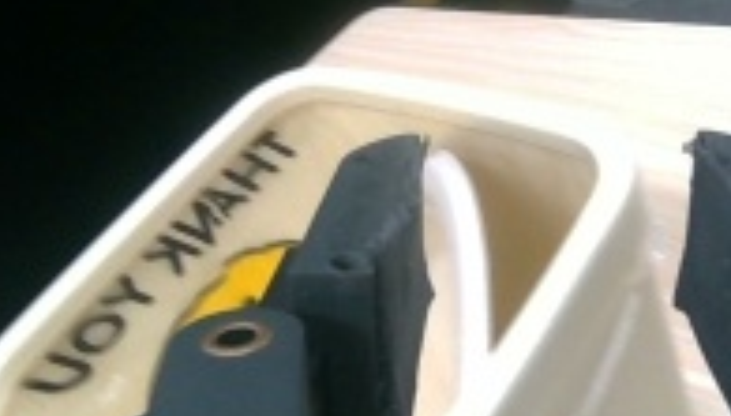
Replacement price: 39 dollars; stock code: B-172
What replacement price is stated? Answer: The stated replacement price is 39 dollars.
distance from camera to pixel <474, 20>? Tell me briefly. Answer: Close to 579mm.
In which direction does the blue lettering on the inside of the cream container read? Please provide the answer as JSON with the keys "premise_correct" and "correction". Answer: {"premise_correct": false, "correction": "The lettering is black, not blue, and it appears mirrored."}
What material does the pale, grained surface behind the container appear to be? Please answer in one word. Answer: Wood
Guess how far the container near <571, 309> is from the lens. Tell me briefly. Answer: Somewhere near 177mm.
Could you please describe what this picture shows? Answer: The picture shows a close view of dark gripper parts at a cream-coloured, open container with mirrored black lettering and a yellow patch on its inner side, with a pale wood-grained surface behind it.
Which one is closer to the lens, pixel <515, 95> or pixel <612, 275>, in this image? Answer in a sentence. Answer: Pixel <612, 275> is closer to the camera.
